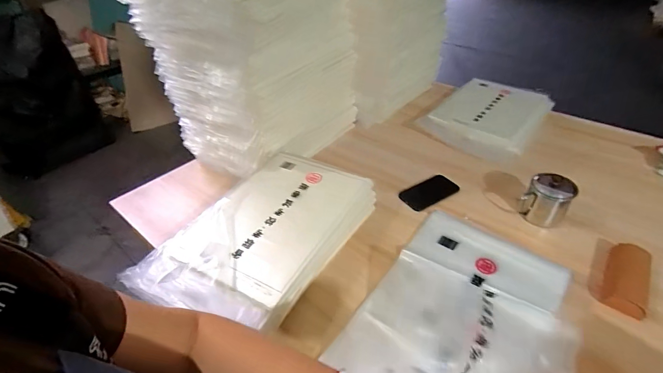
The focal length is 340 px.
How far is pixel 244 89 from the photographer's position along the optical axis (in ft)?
2.32

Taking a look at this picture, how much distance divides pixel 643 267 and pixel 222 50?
0.88 m

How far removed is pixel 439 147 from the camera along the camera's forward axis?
1.03 metres

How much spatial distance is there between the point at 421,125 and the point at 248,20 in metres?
0.66

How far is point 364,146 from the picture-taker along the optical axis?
1.07 meters

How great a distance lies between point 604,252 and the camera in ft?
2.29

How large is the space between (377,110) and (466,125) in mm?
291

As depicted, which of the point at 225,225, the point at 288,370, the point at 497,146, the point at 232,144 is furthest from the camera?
the point at 497,146

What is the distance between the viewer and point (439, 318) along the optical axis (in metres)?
0.56

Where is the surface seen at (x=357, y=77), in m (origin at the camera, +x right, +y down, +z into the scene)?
(0.082, -0.343, 1.071)

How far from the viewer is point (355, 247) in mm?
747

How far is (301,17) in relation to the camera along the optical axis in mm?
802

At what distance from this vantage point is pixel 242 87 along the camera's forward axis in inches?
27.57

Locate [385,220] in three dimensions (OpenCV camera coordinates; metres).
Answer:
(0.127, 0.081, 0.808)

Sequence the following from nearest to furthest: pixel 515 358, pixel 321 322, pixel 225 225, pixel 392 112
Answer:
pixel 515 358 → pixel 321 322 → pixel 225 225 → pixel 392 112

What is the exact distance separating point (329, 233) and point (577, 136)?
0.83 metres

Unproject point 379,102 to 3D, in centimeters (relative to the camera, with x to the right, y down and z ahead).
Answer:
(16.2, -28.3, 114.6)

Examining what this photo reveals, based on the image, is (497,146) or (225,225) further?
(497,146)

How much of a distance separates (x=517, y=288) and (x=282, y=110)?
0.65 metres

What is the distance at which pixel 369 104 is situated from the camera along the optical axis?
3.718 feet

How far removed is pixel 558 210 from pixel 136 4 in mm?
1008

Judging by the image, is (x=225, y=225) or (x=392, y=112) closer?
(x=225, y=225)

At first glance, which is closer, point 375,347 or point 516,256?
point 375,347
